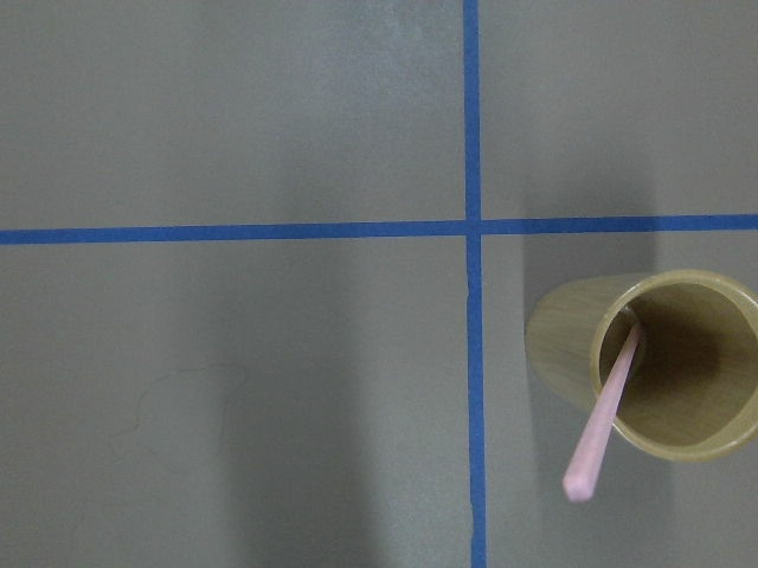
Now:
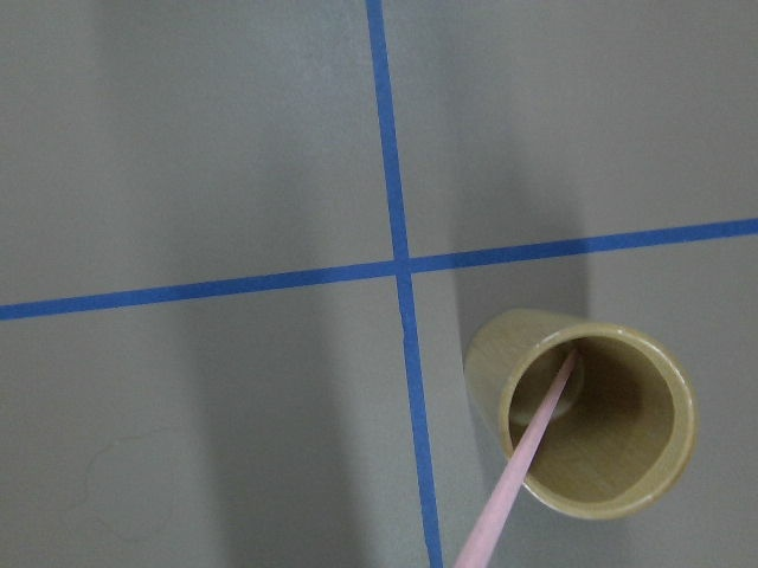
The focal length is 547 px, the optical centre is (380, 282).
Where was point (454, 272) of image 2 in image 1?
[524, 237]
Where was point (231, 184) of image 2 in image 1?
[313, 131]
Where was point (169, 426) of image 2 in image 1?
[228, 362]
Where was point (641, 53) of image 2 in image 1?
[725, 42]
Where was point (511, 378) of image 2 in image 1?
[605, 313]
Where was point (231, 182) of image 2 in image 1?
[313, 130]
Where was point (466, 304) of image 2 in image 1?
[532, 270]
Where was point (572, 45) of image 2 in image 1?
[659, 28]
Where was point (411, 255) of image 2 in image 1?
[483, 216]
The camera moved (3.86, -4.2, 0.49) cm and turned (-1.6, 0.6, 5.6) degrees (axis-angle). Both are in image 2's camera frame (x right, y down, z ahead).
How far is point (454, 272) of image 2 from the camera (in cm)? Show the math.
Same point in image 1: (524, 237)
Lens distortion: small
With the camera's turn undone = (524, 237) rotated by (1.6, -0.6, -5.6) degrees = (513, 208)
Shift in y = 208 − 272 = -64 px
Pixels from centre = 208 − 282 = -74 px
Depth = (focal length × move down − pixels from centre × move ahead) ÷ shift = (547 × (-4.2) − (-74) × 0.49) ÷ (-64) = (-2297.4 − (-36.26)) ÷ (-64) = -2261.14 ÷ (-64) = 35.3 cm
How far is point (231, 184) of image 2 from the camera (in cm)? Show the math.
Same point in image 1: (313, 131)
Lens distortion: small
With the camera's turn undone = (313, 131) rotated by (1.6, -0.6, -5.6) degrees = (291, 122)
Shift in y = 122 − 184 = -62 px
Pixels from centre = 122 − 282 = -160 px
Depth = (focal length × move down − pixels from centre × move ahead) ÷ shift = (547 × (-4.2) − (-160) × 0.49) ÷ (-62) = (-2297.4 − (-78.4)) ÷ (-62) = -2219 ÷ (-62) = 35.8 cm
